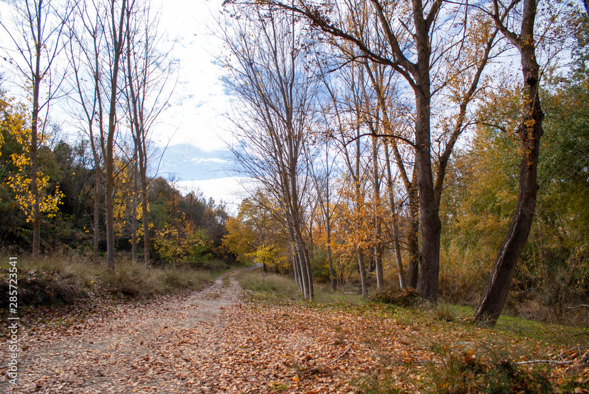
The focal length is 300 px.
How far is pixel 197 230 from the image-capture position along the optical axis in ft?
109

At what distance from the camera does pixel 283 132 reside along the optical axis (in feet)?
40.6

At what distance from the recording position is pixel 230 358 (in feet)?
15.5

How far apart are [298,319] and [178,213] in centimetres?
3209

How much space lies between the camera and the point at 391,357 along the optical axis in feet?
13.4

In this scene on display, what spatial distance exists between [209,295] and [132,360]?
1005cm

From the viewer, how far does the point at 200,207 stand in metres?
47.5

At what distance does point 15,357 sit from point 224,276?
26.0 m

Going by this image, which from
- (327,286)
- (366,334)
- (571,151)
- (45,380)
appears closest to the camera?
(45,380)

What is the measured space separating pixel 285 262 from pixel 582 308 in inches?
972

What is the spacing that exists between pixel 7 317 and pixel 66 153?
22.4 m

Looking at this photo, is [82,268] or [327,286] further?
[327,286]

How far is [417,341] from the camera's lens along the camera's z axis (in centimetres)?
470

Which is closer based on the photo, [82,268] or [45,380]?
[45,380]

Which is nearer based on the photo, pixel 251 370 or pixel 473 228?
pixel 251 370

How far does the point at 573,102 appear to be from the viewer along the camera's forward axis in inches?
458

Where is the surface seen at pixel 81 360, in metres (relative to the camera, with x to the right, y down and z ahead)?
(-3.22, 2.47, 4.56)

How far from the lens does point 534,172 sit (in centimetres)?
643

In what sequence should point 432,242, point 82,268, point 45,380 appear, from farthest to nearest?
point 82,268, point 432,242, point 45,380

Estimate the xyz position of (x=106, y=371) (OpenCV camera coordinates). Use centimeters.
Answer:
(-264, 245, 424)

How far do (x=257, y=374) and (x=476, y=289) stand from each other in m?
12.5

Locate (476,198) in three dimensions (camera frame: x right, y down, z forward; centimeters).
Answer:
(1060, 7, 1755)

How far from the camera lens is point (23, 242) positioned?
47.1 ft
